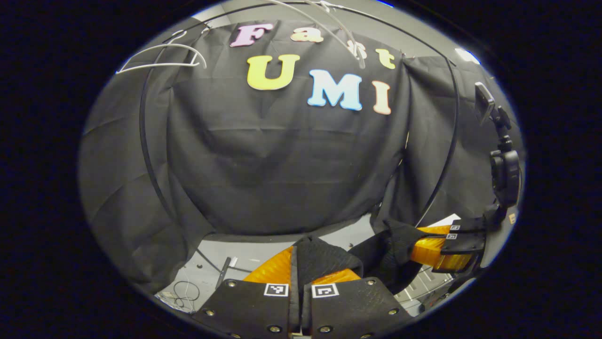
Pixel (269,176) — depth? around 881 millimetres
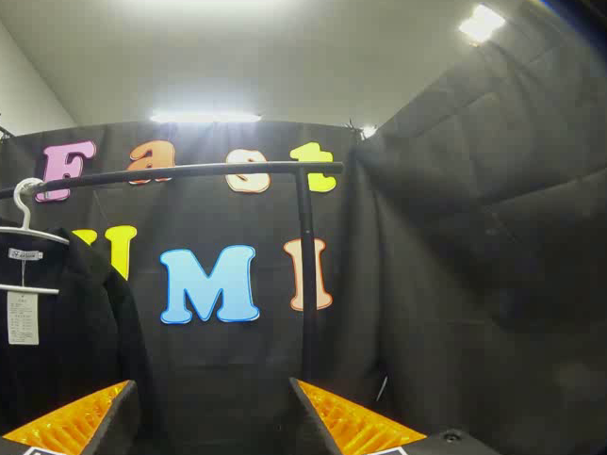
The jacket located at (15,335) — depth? around 256 millimetres
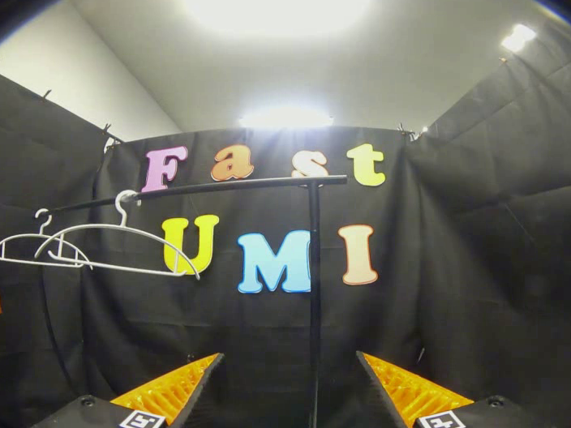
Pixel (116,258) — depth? around 1097 millimetres
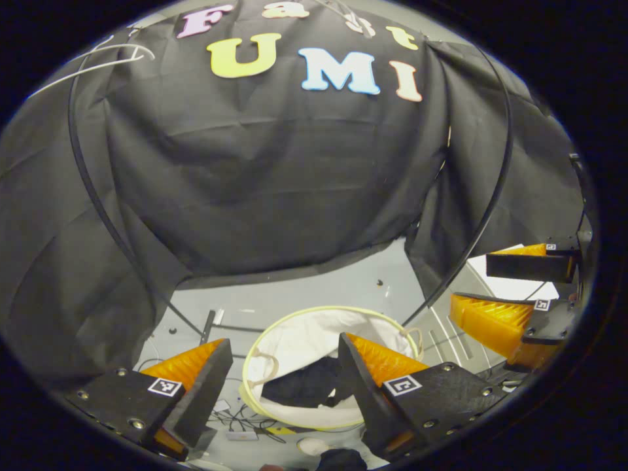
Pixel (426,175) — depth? around 1019 millimetres
